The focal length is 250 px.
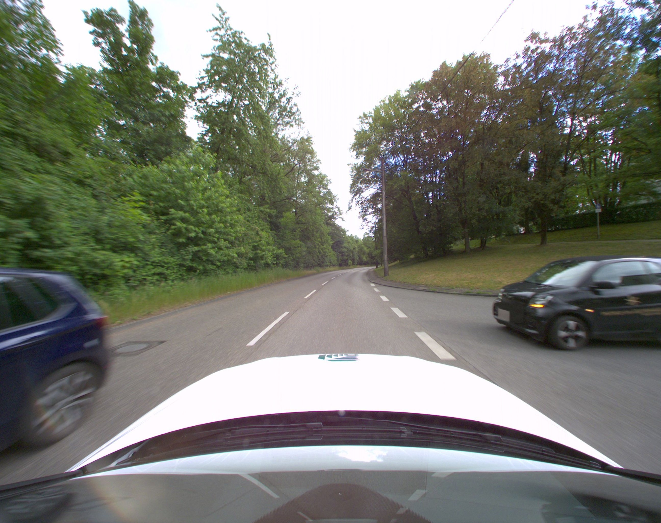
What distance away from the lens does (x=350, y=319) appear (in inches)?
260

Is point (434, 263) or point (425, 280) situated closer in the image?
point (425, 280)

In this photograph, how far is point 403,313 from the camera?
7423 mm

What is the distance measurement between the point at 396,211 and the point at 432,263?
25.7 feet

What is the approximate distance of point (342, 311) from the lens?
771 centimetres

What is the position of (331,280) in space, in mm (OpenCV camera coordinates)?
(-342, 1688, 20800)

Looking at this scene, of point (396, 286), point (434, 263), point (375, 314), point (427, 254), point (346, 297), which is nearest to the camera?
point (375, 314)

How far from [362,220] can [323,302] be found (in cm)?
1979

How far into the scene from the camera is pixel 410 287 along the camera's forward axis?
14.0 metres

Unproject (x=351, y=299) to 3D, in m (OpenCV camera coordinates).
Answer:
(0.69, 1.62, 10.42)

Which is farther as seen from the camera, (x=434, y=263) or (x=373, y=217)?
(x=373, y=217)

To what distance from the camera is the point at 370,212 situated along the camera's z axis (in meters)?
26.6

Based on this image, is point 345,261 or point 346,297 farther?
point 345,261

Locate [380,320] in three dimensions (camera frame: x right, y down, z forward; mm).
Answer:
(1205, 1563, 6542)

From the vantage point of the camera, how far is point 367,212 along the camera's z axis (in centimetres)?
2675

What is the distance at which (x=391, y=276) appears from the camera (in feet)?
64.8

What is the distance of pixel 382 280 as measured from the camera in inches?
732

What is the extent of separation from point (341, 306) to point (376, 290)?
17.4 feet

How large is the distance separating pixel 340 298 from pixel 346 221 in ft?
178

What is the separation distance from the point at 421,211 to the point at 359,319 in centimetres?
2836

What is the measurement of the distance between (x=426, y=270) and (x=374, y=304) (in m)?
11.3

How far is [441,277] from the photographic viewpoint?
1450cm

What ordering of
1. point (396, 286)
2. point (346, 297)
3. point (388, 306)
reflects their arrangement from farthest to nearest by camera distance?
point (396, 286) > point (346, 297) > point (388, 306)
